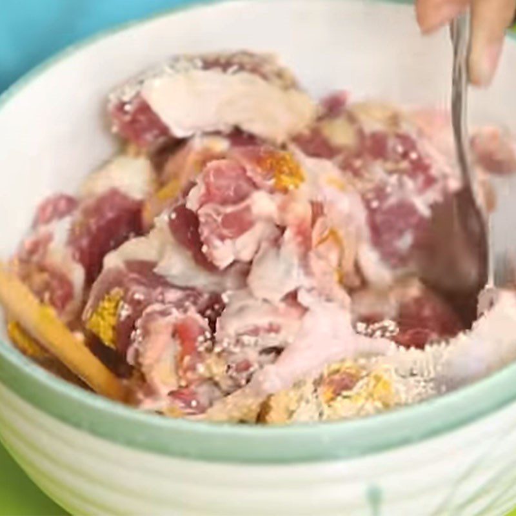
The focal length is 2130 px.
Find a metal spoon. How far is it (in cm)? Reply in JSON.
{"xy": [461, 209], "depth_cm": 79.6}
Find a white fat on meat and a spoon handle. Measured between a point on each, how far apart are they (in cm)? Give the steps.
White fat on meat: at (228, 104), depth ≈ 80.6 cm
Spoon handle: at (462, 129), depth ≈ 79.4 cm
Difference in the image plane ≈ 8.8 cm
Depth difference = 80.6 - 79.4 = 1.2 cm
Straight-line distance = √(difference in the image plane² + depth difference²) = √(8.8² + 1.2²) = 8.9 cm
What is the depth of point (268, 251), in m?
0.739
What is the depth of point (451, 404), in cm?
63.8
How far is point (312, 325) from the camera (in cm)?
71.1
